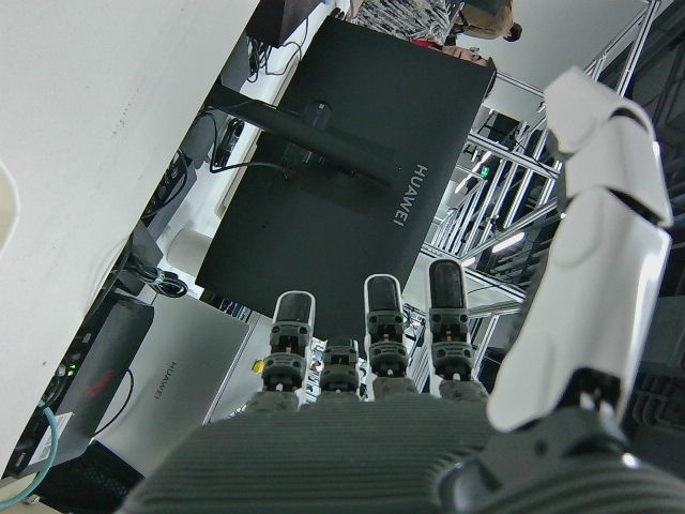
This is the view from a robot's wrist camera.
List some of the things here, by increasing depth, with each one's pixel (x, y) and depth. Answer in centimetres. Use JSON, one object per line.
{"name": "light blue cable", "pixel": [18, 498], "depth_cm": 62.7}
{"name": "black cable", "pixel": [60, 387], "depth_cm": 65.6}
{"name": "black cable", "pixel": [168, 284], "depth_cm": 76.1}
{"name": "black computer monitor", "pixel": [323, 229], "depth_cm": 78.6}
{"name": "black cable", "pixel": [254, 56], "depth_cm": 85.0}
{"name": "silver laptop", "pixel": [183, 365], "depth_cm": 90.3}
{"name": "black cable", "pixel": [264, 50], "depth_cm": 91.3}
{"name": "white round object", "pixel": [186, 252], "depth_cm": 93.4}

